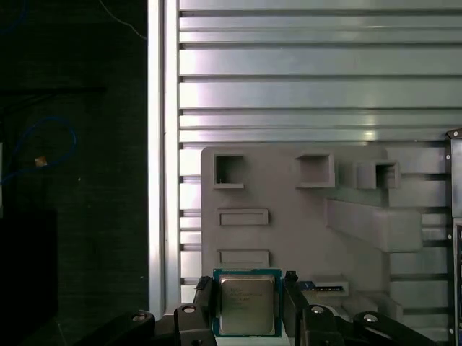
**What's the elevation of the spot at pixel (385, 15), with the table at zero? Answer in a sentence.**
Its height is 0.0 inches.

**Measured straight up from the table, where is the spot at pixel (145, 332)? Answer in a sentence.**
It's 9.1 inches up.

